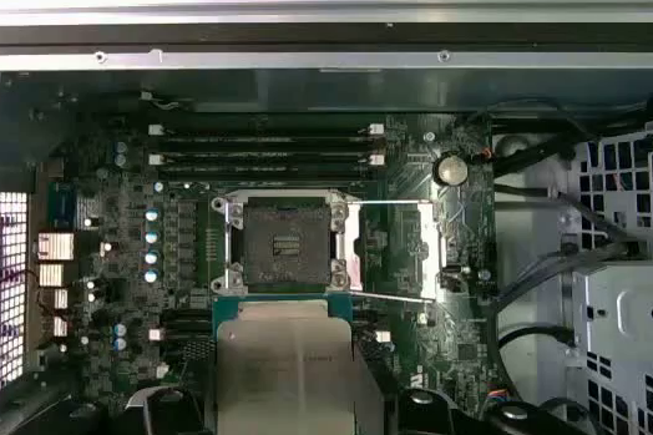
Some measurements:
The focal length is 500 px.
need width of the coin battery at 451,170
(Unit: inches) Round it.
1 inch
